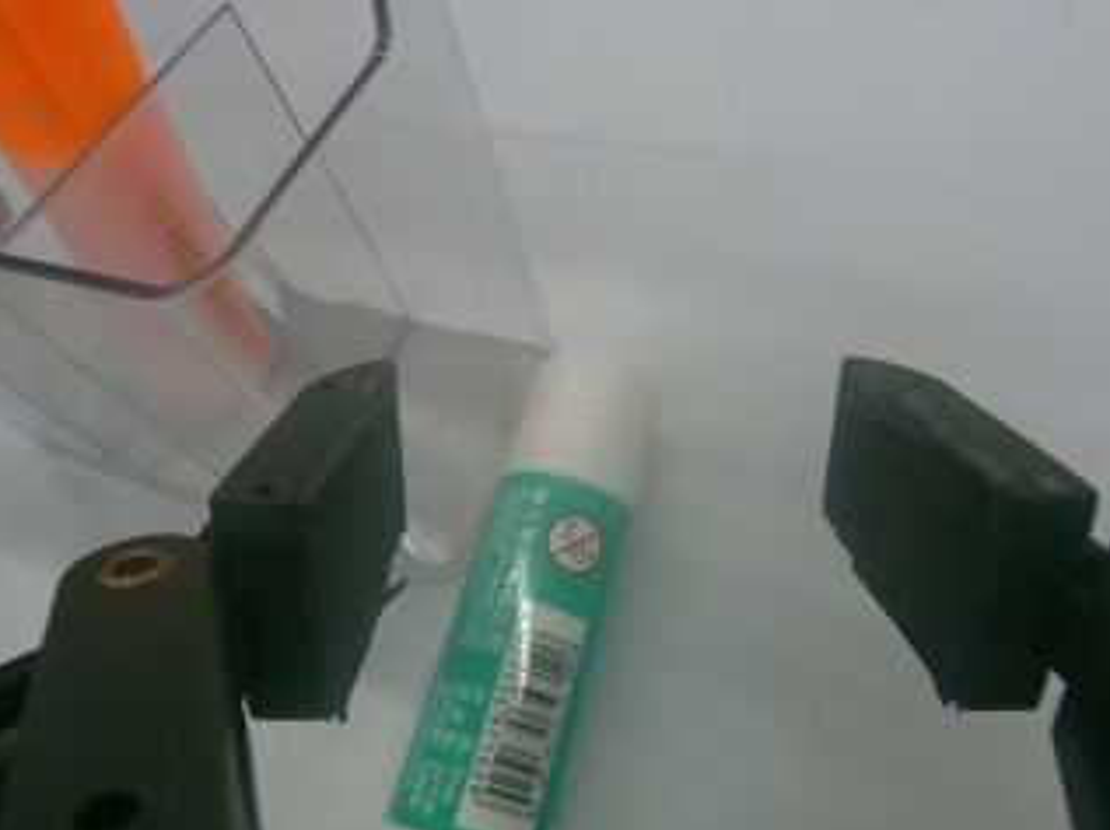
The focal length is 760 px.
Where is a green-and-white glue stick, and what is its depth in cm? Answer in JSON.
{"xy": [498, 716], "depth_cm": 10.9}
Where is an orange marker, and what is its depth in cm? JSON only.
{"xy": [40, 61], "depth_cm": 9.3}
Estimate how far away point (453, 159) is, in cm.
11.4
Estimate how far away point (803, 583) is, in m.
0.136
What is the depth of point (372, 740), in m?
0.135
